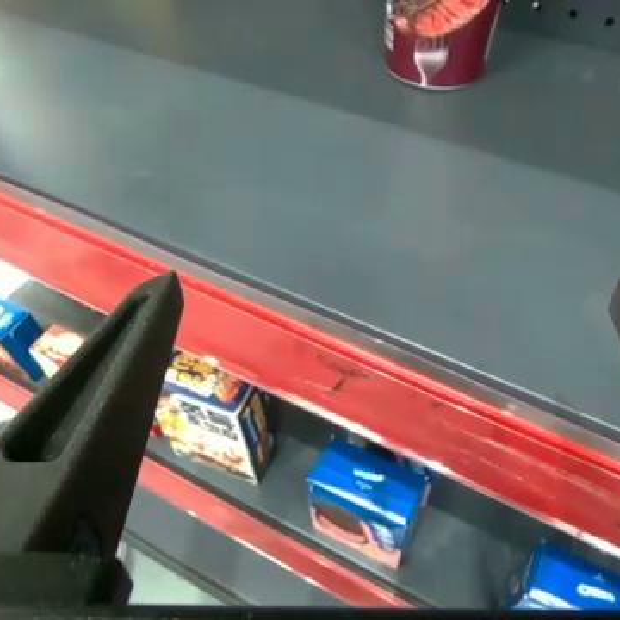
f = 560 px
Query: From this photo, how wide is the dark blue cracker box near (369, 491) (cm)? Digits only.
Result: 9.3
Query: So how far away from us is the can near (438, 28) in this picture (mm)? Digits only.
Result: 349
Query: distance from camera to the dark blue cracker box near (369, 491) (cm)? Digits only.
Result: 45.6
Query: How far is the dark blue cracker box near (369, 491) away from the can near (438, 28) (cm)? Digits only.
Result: 34.3
